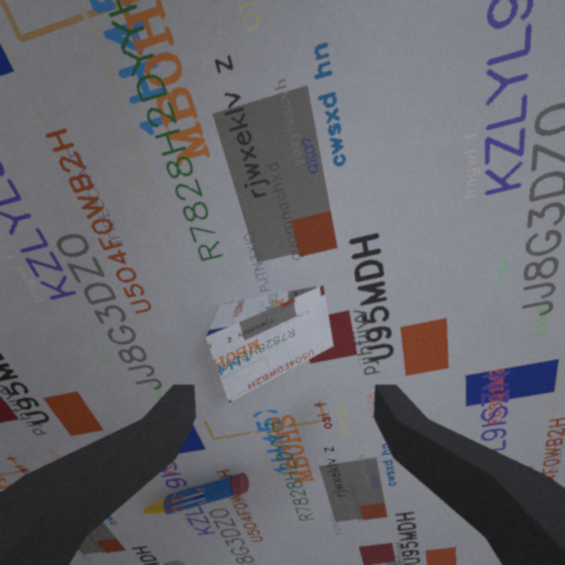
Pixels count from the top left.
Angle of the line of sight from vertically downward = 23 degrees
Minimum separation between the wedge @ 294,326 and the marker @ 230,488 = 9.9cm
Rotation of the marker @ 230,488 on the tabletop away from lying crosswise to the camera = 25 degrees
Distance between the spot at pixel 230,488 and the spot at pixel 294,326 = 14.3cm
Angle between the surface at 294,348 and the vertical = 60 degrees
